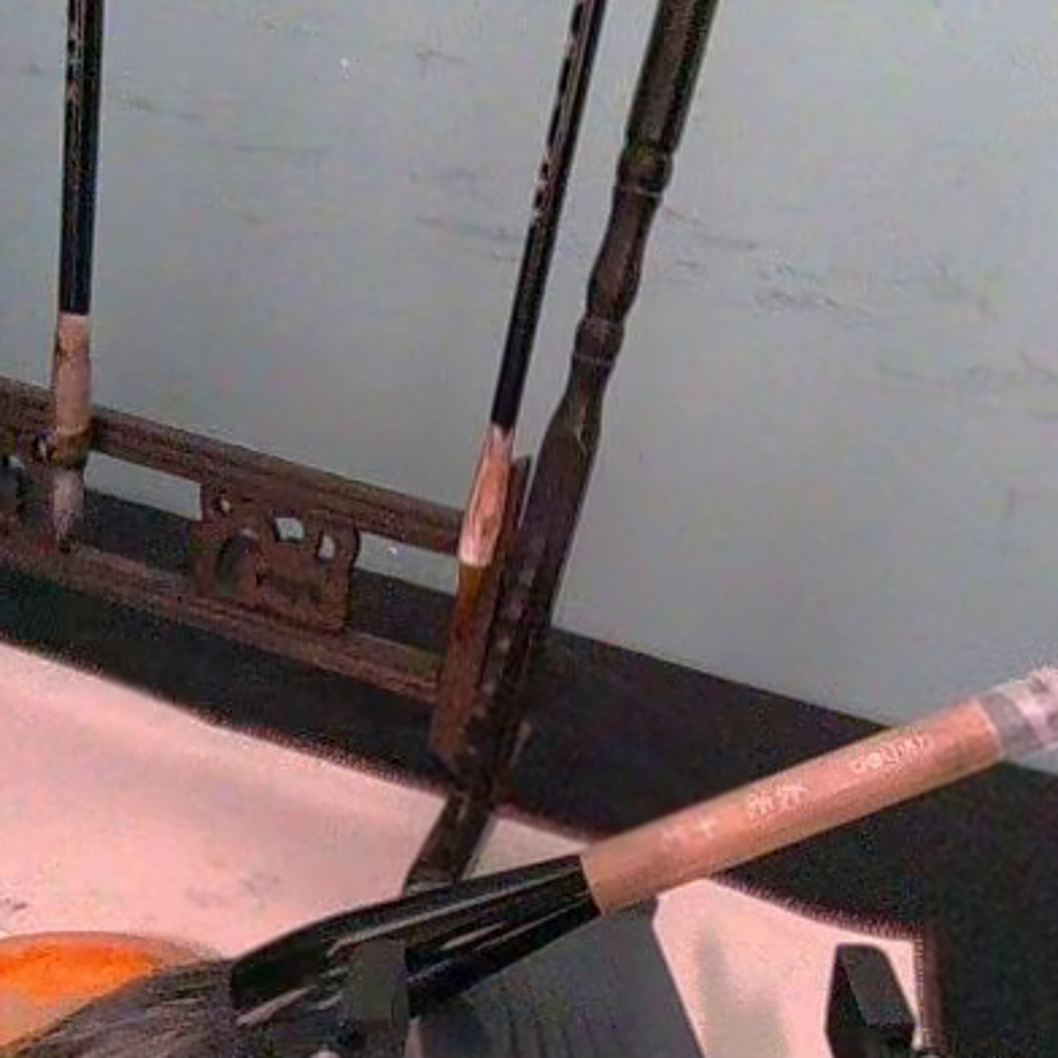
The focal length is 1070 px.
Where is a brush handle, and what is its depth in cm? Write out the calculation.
Position in the image: (1037, 713)
Edges: (861, 742), (887, 807)
Span in the image = sqrt((887 - 861)^2 + (807 - 742)^2) = 70 px
Real span ≈ 1.3 cm
Distance from the camera = focal length * real span / span in the image = 1070 * 1.3 / 70 = 19.9 cm
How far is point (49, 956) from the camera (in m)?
0.243
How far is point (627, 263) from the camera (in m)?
0.257
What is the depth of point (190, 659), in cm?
38.8
